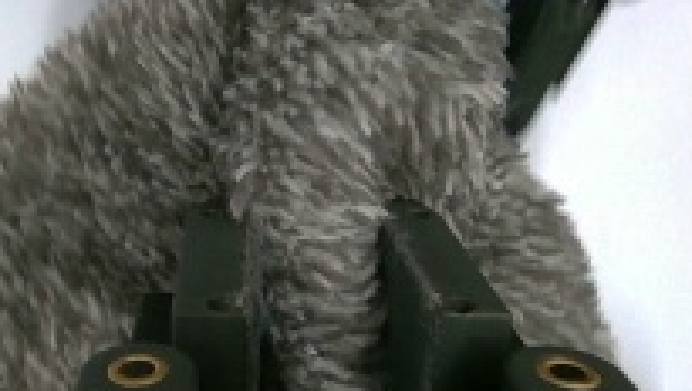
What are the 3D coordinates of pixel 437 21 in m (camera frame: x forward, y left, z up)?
(0.112, -0.013, 0.026)

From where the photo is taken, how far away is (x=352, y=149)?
99 millimetres

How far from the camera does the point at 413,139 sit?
0.343 ft

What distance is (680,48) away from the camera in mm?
194

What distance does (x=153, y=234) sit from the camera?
0.11m

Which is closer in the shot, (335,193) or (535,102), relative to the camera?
(335,193)

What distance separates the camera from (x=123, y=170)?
109 millimetres

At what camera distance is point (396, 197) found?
10.5 centimetres

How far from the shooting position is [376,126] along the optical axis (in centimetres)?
10.2

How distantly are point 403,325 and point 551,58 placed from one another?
8.0 centimetres

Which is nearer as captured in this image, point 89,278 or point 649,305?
point 89,278

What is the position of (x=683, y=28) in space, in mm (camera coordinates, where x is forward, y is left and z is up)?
(196, -83, 42)

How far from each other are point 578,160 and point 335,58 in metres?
0.10

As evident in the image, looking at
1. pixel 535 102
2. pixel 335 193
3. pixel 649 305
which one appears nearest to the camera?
pixel 335 193

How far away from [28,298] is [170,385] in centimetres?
5.1

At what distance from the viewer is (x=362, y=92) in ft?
0.34

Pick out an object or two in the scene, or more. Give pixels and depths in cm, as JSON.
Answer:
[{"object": "cloth", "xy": [322, 119], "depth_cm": 10.0}]
